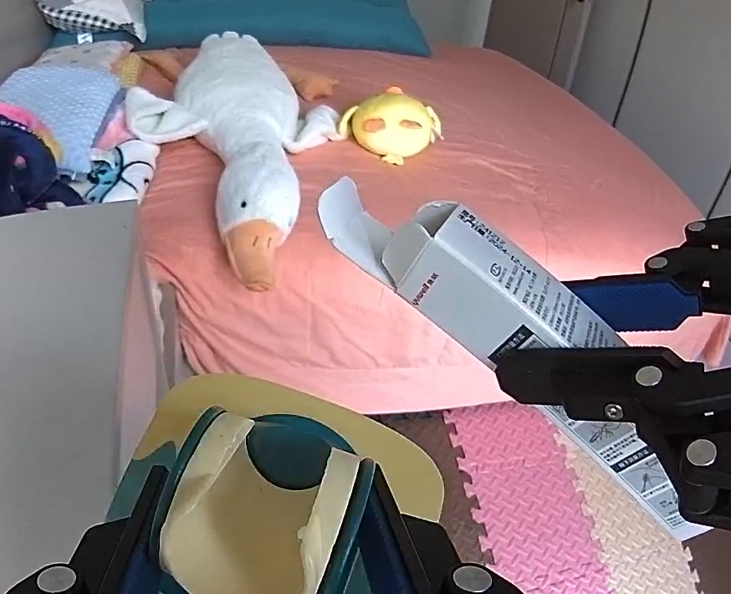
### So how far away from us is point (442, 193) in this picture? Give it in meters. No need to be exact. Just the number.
1.06

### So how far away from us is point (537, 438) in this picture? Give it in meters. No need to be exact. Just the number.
1.19

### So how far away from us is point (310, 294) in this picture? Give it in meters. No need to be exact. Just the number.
0.86

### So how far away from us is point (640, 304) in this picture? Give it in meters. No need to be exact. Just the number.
0.15

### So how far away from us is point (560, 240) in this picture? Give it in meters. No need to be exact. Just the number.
1.02

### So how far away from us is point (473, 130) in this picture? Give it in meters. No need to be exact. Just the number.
1.36

